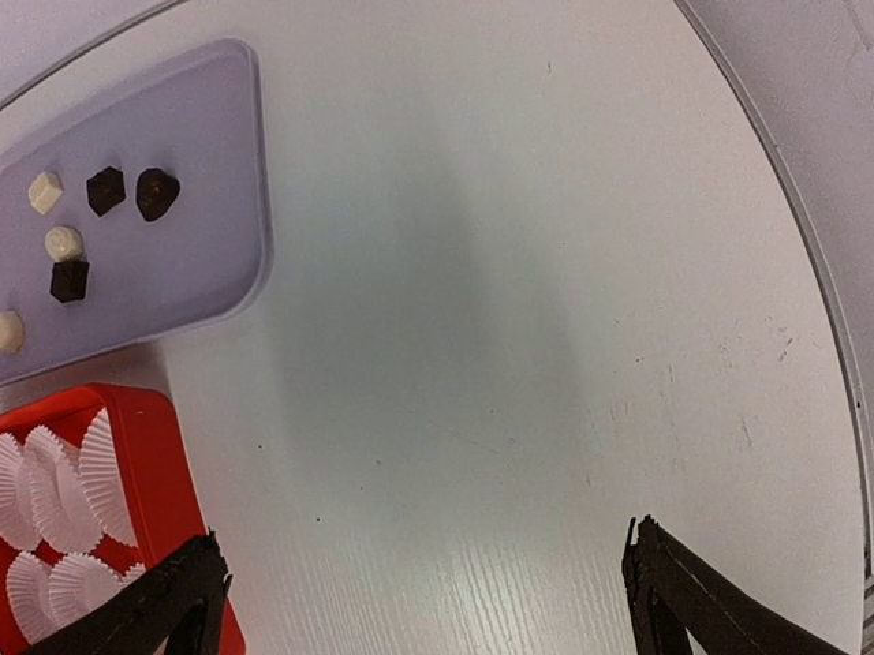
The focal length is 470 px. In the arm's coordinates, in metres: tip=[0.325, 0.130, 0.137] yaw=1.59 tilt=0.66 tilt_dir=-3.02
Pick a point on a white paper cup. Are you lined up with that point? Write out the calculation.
White paper cup: at (99, 463)
Where the gripper would land if lowered vertically: (447, 481)
Gap right in the picture ≈ -0.207 m
Gap up in the picture ≈ -0.001 m
Picture right, in the arm's axes = (cos(yaw), sin(yaw)) = (cos(1.59), sin(1.59)) = (-0.019, 1.000)
Picture up, in the arm's axes = (-sin(yaw), cos(yaw)) = (-1.000, -0.019)
Move = gap right × picture right + gap up × picture up = -0.207 × (-0.019, 1.000) + (-0.001) × (-1.000, -0.019) = (0.005, -0.207) m
Target = tip + move = (0.325, 0.130) + (0.005, -0.207) = (0.330, -0.077) m
Distance to move = √(0.005² + (-0.207)²) = 0.207 m
Lined up (within 0.02 m)? 0.207 ≥ 0.02, so no
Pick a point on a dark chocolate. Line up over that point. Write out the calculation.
Dark chocolate: at (159, 190)
Where the gripper would land if lowered vertically: (447, 481)
Gap right in the picture ≈ -0.180 m
Gap up in the picture ≈ 0.172 m
Picture right, in the arm's axes = (cos(yaw), sin(yaw)) = (cos(1.59), sin(1.59)) = (-0.019, 1.000)
Picture up, in the arm's axes = (-sin(yaw), cos(yaw)) = (-1.000, -0.019)
Move = gap right × picture right + gap up × picture up = -0.180 × (-0.019, 1.000) + 0.172 × (-1.000, -0.019) = (-0.169, -0.183) m
Target = tip + move = (0.325, 0.130) + (-0.169, -0.183) = (0.156, -0.053) m
Distance to move = √((-0.169)² + (-0.183)²) = 0.249 m
Lined up to begin with (within 0.02 m)? 0.249 ≥ 0.02, so no
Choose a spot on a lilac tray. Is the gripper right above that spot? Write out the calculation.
Lilac tray: at (189, 269)
Where the gripper would land if lowered vertically: (447, 481)
Gap right in the picture ≈ -0.155 m
Gap up in the picture ≈ 0.120 m
Picture right, in the arm's axes = (cos(yaw), sin(yaw)) = (cos(1.59), sin(1.59)) = (-0.019, 1.000)
Picture up, in the arm's axes = (-sin(yaw), cos(yaw)) = (-1.000, -0.019)
Move = gap right × picture right + gap up × picture up = -0.155 × (-0.019, 1.000) + 0.120 × (-1.000, -0.019) = (-0.117, -0.157) m
Target = tip + move = (0.325, 0.130) + (-0.117, -0.157) = (0.208, -0.027) m
Distance to move = √((-0.117)² + (-0.157)²) = 0.196 m
Lined up (within 0.02 m)? 0.196 ≥ 0.02, so no
